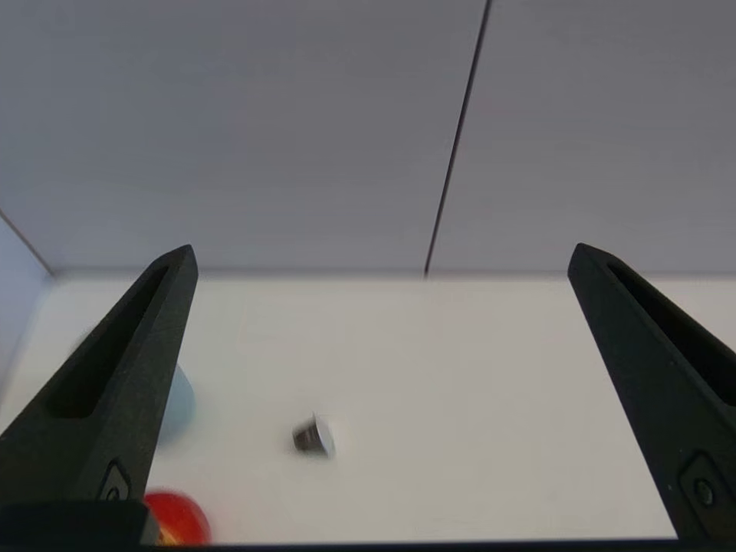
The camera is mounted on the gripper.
In this photo, of the spot at (x=154, y=185) and the spot at (x=26, y=466), the one closer to the camera is the spot at (x=26, y=466).
The Euclidean distance from the spot at (x=26, y=466) to the spot at (x=154, y=185) measures 41.6 centimeters.
Relative to the camera, the spot at (x=130, y=308) sits at a depth of 9.5 centimeters.
The spot at (x=28, y=91) appears at a camera distance of 35.7 centimeters.
The spot at (x=658, y=408) has a depth from the camera of 8.8 centimeters.
The spot at (x=89, y=261) has a depth from the camera of 52.5 centimeters.
Measured from the camera, the spot at (x=78, y=366) is 8.0 centimeters away.
Measured in 3D, the distance from the spot at (x=78, y=366) to the spot at (x=658, y=408) is 10.0 centimeters.
